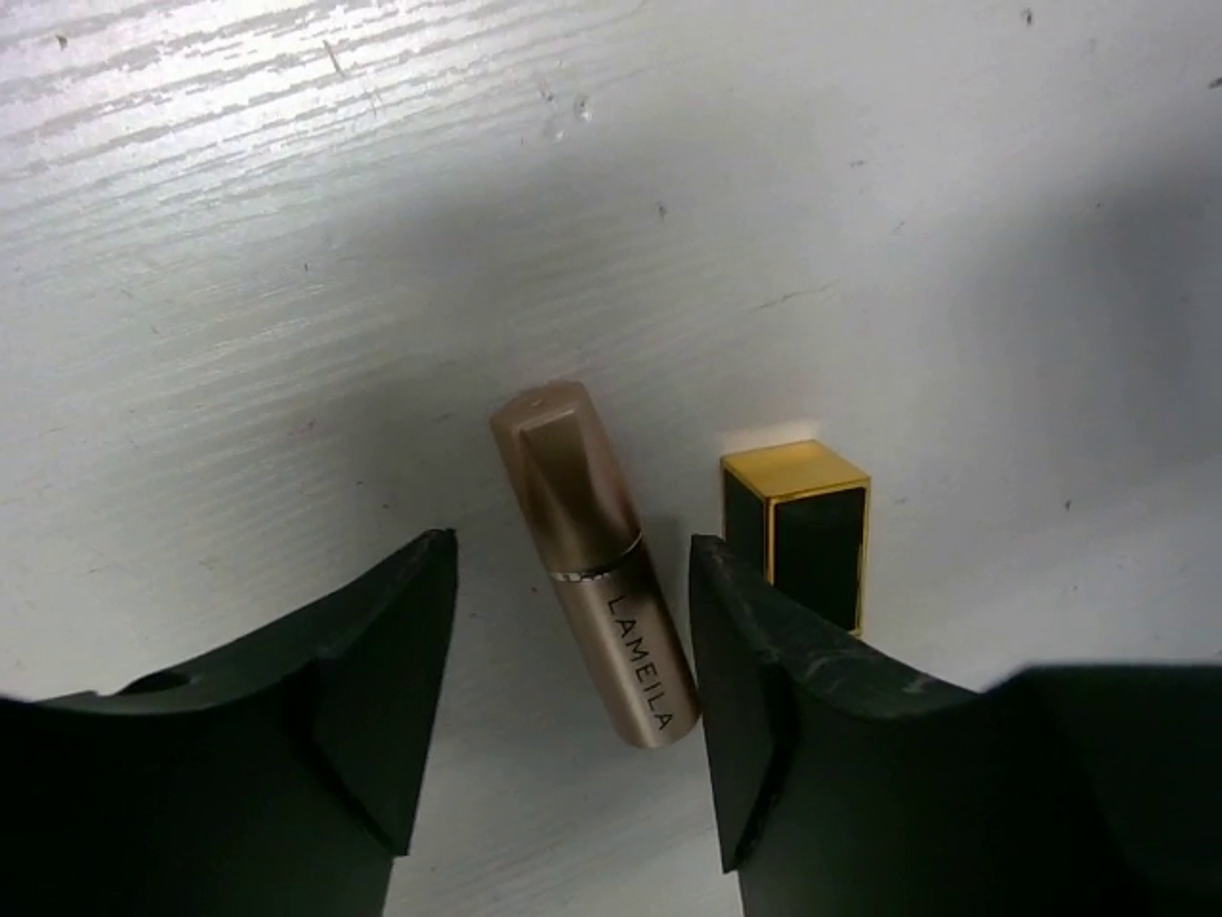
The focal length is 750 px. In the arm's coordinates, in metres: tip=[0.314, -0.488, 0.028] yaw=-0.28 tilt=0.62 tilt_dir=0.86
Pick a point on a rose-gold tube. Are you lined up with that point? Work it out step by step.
Rose-gold tube: at (562, 467)
Going straight down, the gripper lands at: (569, 549)
Error right in the picture ≈ -0.003 m
Error up in the picture ≈ 0.021 m
Picture right, in the arm's axes = (cos(yaw), sin(yaw)) = (cos(-0.28), sin(-0.28)) = (0.961, -0.276)
Picture up, in the arm's axes = (-sin(yaw), cos(yaw)) = (0.276, 0.961)
Move = error right × picture right + error up × picture up = -0.003 × (0.961, -0.276) + 0.021 × (0.276, 0.961) = (0.003, 0.021) m
Goal = tip + move = (0.314, -0.488) + (0.003, 0.021) = (0.317, -0.467) m
Distance to move = √(0.003² + 0.021²) = 0.021 m
Lined up (within 0.02 m)? 0.021 ≥ 0.02, so no
